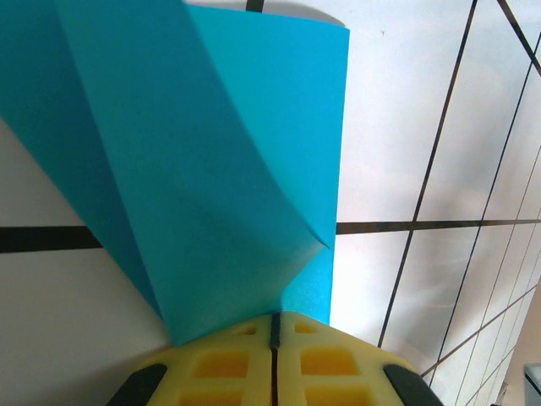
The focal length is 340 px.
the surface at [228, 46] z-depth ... 2.4 in
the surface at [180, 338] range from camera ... 2.9 in
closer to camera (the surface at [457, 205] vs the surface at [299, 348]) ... the surface at [299, 348]
